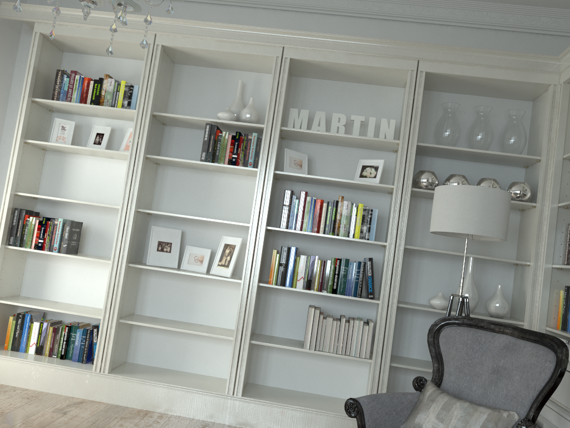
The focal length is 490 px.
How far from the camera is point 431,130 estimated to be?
383 cm

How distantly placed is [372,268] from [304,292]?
0.61 m

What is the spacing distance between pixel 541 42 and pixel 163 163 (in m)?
3.08

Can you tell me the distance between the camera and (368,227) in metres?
3.52

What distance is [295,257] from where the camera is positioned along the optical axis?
3546 mm

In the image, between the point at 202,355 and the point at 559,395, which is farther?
the point at 202,355

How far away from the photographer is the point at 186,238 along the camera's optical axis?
393 cm

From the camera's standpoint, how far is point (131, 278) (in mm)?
3762

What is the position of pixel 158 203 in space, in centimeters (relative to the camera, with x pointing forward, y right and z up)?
(398, -102, 9)

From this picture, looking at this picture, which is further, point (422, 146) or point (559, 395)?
point (422, 146)

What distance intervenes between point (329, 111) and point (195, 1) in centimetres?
146

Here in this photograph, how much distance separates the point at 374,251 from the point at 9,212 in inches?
110

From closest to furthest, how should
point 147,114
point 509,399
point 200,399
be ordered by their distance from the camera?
1. point 509,399
2. point 200,399
3. point 147,114

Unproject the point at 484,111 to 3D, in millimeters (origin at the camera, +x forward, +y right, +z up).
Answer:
(3626, 1466, 750)

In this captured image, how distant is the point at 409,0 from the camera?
3.88m

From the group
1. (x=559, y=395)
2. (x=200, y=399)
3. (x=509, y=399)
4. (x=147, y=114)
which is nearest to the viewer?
(x=509, y=399)

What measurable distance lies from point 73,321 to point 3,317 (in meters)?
0.51

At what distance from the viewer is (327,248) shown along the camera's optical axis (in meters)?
3.83

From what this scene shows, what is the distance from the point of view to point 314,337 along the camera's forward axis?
136 inches

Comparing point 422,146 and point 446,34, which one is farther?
point 446,34

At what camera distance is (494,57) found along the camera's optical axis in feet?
11.3

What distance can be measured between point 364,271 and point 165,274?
158 centimetres

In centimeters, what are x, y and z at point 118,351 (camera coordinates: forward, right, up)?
(372, -125, -104)
